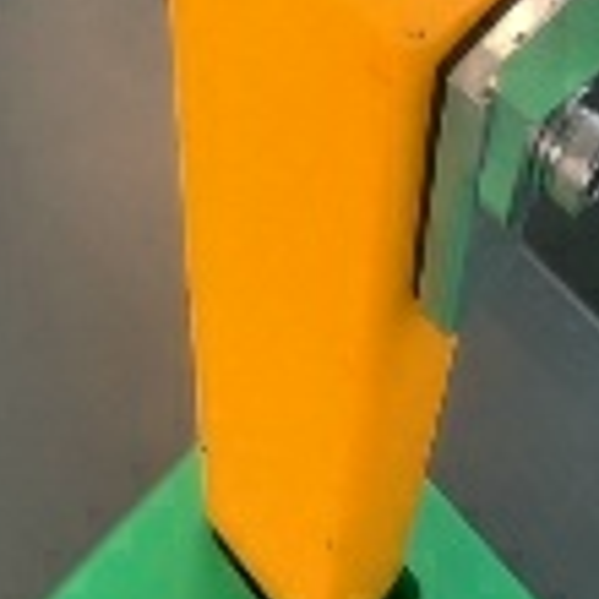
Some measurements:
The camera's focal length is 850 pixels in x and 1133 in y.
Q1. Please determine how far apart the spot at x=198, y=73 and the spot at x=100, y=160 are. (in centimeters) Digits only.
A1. 23.3

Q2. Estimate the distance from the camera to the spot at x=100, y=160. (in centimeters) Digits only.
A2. 35.8

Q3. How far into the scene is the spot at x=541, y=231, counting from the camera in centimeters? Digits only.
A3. 34.7

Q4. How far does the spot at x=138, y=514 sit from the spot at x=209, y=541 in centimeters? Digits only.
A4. 2.1

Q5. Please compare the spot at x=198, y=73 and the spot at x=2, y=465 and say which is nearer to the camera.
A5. spot at x=198, y=73

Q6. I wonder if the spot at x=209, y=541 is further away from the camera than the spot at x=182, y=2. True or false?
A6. True.

